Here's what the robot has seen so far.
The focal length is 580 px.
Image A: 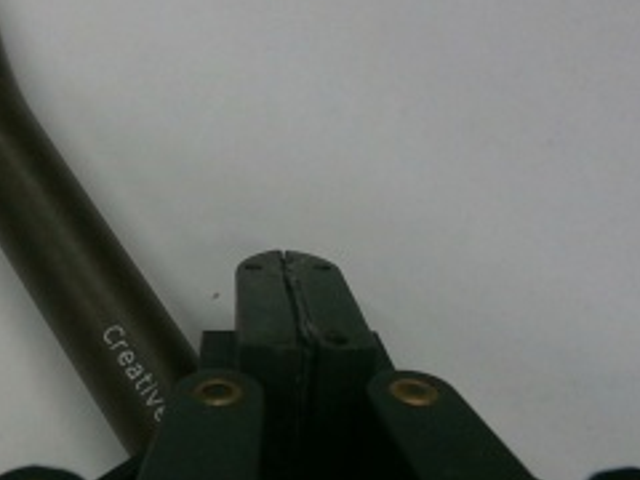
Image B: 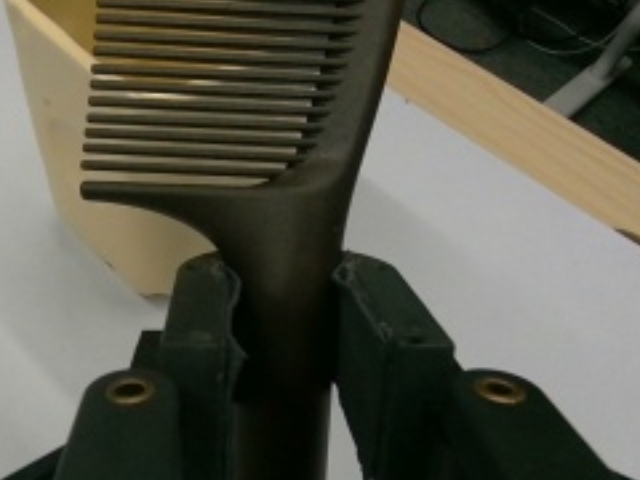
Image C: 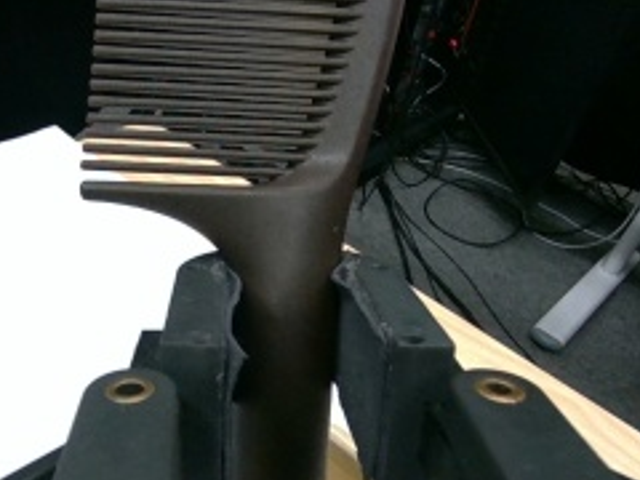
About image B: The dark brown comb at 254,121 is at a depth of 97mm.
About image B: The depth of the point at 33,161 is 264mm.
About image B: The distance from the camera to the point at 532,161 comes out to 372mm.
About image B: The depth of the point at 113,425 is 60mm.
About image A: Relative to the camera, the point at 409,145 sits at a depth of 149mm.
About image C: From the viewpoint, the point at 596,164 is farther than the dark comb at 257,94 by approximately 1694mm.
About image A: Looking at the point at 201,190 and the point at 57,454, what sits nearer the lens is the point at 57,454.
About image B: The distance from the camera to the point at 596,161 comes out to 384mm.
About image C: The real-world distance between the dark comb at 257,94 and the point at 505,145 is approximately 1687mm.
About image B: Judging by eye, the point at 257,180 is 96mm from the camera.
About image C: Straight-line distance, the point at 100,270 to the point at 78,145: 147mm.
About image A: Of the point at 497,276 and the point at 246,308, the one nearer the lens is the point at 246,308.
